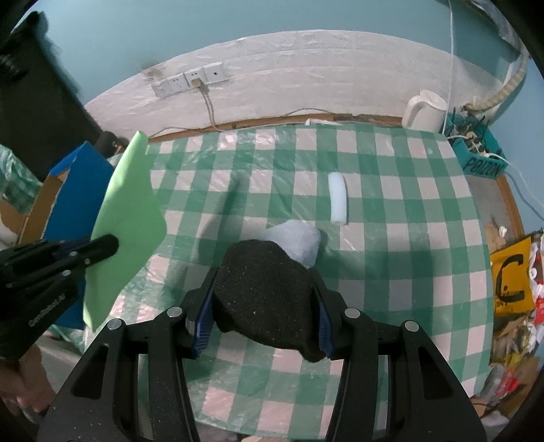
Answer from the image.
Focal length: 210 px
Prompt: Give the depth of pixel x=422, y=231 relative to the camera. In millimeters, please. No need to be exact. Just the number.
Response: 205

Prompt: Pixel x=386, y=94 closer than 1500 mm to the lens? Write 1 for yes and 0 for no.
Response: 1

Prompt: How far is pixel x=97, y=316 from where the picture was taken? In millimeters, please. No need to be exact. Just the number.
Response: 133

